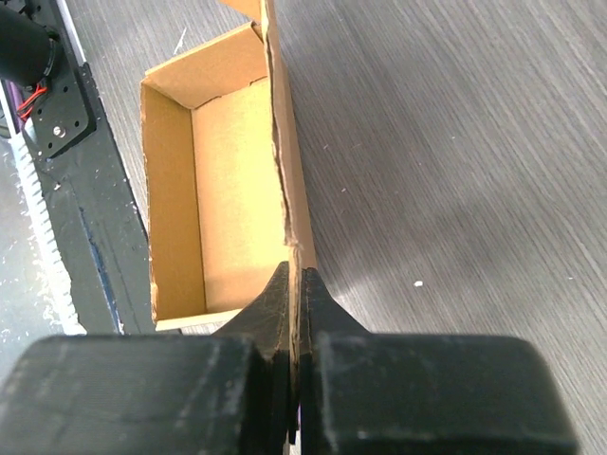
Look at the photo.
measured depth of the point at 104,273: 33.7cm
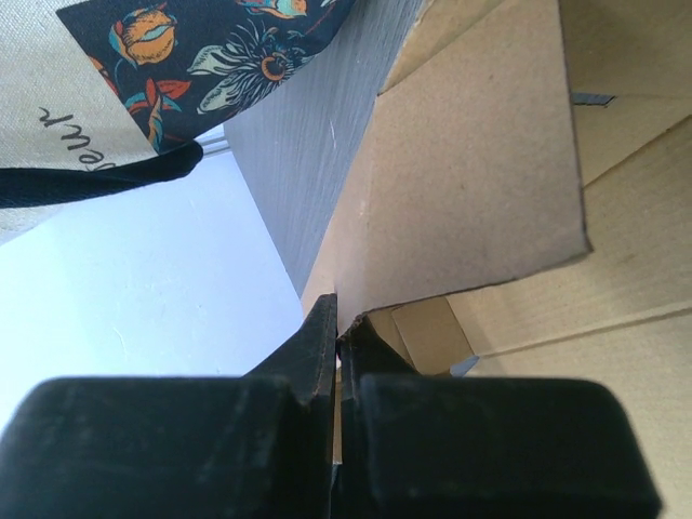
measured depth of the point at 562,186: 6.1cm
